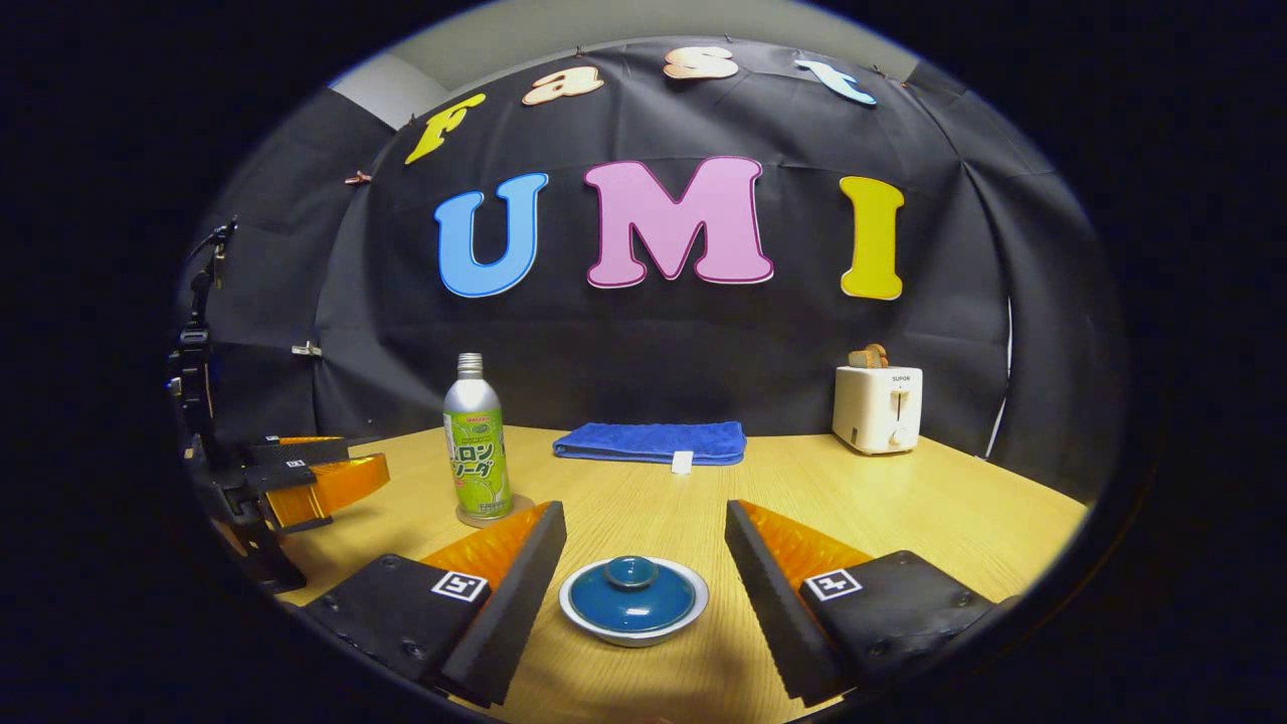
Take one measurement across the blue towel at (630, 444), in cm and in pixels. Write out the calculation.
Physical span ≈ 37.8 cm
Edge pixels: (554, 445), (745, 443)
Span in the image = √((745 - 554)² + (445 - 443)²) = 191 px
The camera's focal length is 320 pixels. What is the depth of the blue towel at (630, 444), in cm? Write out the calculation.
Depth = focal length · physical span / span in the image = 320 · 37.8 / 191 = 63.3 cm
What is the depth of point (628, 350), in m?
0.71
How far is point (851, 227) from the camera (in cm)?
52.2
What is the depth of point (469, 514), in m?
0.30
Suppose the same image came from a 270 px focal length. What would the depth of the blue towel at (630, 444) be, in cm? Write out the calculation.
Depth = focal length · physical span / span in the image = 270 · 37.8 / 191 = 53.4 cm
